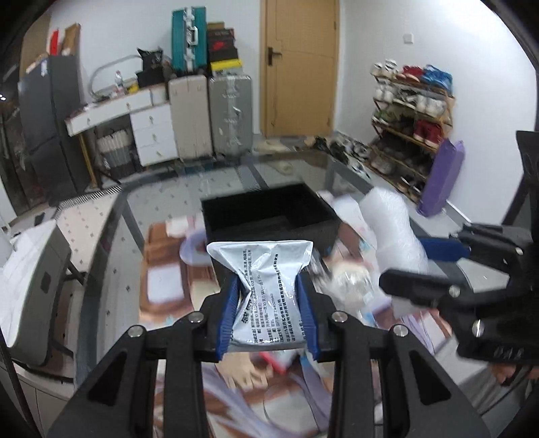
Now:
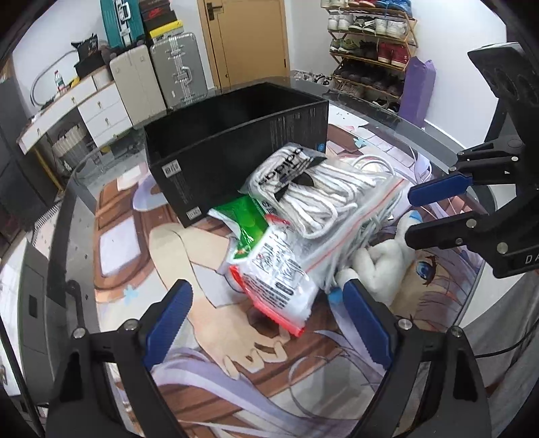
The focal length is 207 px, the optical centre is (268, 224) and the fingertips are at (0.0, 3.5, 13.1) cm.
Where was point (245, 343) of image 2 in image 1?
[244, 371]
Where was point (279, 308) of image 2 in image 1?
[271, 356]
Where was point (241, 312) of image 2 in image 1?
[247, 352]
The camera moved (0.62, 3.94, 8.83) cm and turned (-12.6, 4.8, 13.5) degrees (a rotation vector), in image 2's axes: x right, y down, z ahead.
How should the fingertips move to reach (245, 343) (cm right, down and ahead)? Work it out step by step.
Same point in image 1: (244, 371)
Lens distortion: too large to triangulate
Depth by eye ≈ 11.9 cm
Right of the camera ≈ -1.5 cm
Down from the camera ≈ 7.8 cm
Offset = (right, down, depth) - fingertips = (-1.5, 7.8, 11.9) - (0.0, 3.5, 13.1) = (-1.5, 4.3, -1.2) cm
Between the fingers? no
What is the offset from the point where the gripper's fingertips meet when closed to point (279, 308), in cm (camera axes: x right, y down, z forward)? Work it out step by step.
Same point in image 1: (271, 356)
Lens distortion: too large to triangulate
Depth by eye ≈ 11.3 cm
Right of the camera ≈ 0.6 cm
Down from the camera ≈ 4.9 cm
Offset = (right, down, depth) - fingertips = (0.6, 4.9, 11.3) - (0.0, 3.5, 13.1) = (0.6, 1.4, -1.8) cm
Between the fingers? yes
